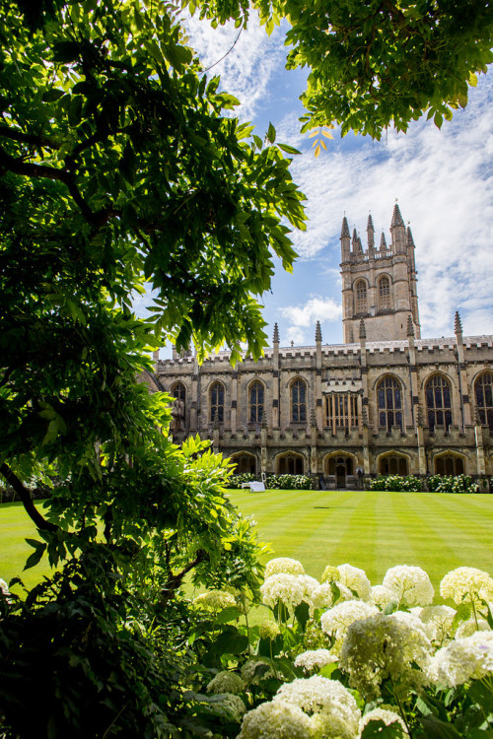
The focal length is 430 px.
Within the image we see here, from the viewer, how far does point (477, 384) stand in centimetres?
3138

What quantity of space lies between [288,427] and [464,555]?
2499 cm

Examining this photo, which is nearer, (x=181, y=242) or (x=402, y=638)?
(x=402, y=638)

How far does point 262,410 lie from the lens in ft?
115

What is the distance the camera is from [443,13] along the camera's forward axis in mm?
2244

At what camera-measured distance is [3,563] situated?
7.23m

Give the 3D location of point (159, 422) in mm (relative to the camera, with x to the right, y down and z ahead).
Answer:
(-557, 336, 2768)

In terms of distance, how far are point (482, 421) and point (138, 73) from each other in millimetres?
34537

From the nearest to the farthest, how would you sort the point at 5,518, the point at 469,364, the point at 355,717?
the point at 355,717 < the point at 5,518 < the point at 469,364

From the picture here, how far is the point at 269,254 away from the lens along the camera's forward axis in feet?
6.77

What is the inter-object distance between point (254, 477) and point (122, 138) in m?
28.9

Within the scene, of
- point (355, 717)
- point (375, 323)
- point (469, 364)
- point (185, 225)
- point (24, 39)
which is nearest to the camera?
point (355, 717)

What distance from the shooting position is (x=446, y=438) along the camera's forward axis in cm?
2816

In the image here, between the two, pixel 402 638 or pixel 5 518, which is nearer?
pixel 402 638

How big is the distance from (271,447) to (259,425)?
13.4 ft

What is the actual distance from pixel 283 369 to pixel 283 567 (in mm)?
31962

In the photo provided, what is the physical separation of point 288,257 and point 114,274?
98cm

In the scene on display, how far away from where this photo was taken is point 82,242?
7.22 ft

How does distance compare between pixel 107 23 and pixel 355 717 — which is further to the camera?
pixel 107 23

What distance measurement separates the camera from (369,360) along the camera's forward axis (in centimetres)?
3269

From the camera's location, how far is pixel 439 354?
31750mm

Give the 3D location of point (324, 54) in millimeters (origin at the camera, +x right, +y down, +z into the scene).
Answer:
(503, -2023, 2787)

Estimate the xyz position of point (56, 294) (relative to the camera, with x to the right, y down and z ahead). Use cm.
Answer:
(-78, -31, 178)
